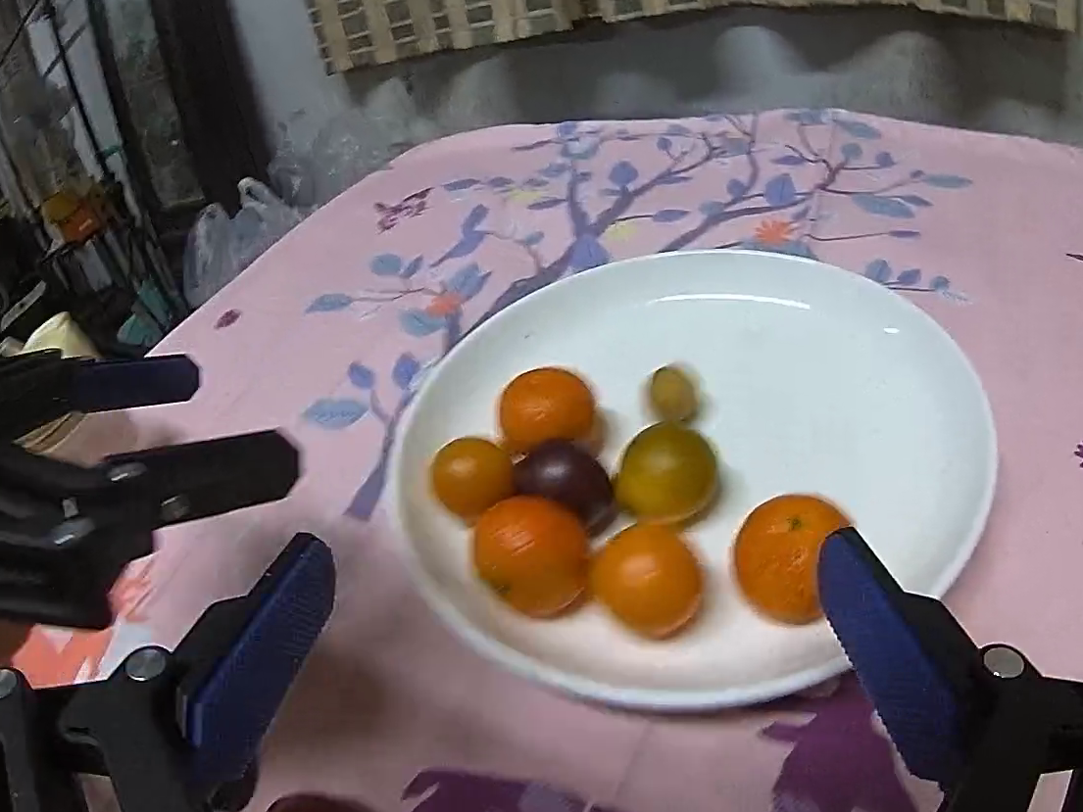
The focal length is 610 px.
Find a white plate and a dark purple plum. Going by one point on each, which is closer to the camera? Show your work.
White plate: pixel (819, 287), depth ≈ 30.0 cm
Dark purple plum: pixel (564, 479), depth ≈ 21.5 cm
Comparison: 21.5 < 30.0
Closer to the camera: dark purple plum
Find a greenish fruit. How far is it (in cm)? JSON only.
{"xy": [665, 474], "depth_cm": 21.4}
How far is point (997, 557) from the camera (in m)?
0.181
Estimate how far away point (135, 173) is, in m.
1.468
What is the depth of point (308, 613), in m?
0.093
